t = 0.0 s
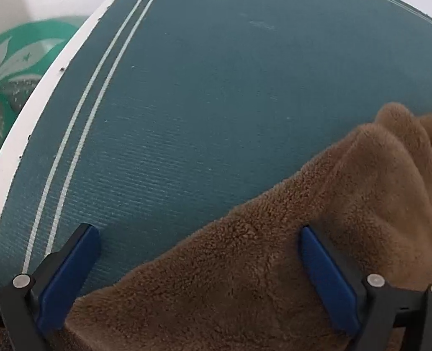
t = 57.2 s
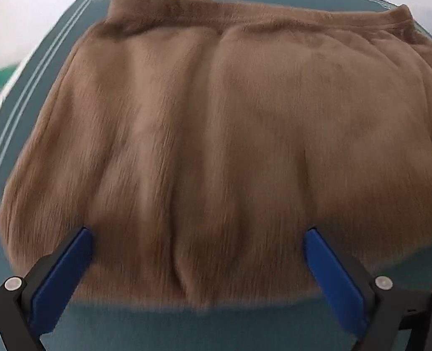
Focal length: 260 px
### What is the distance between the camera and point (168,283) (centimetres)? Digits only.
10.8

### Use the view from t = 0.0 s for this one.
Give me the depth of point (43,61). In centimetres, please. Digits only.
40.8

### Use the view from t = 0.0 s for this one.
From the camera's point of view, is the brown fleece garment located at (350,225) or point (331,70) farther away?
point (331,70)

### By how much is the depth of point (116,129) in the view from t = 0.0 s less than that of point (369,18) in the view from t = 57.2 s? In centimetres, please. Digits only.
10.0

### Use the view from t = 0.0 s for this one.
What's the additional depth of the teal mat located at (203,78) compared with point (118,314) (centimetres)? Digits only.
6.3

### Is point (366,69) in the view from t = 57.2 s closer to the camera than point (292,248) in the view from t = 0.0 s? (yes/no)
no

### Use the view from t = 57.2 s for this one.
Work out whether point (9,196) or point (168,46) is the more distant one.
point (168,46)

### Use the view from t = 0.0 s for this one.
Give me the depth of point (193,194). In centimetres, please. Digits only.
12.4

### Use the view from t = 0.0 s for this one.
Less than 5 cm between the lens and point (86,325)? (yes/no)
no

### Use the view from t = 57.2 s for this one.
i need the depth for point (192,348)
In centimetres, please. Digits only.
11.5

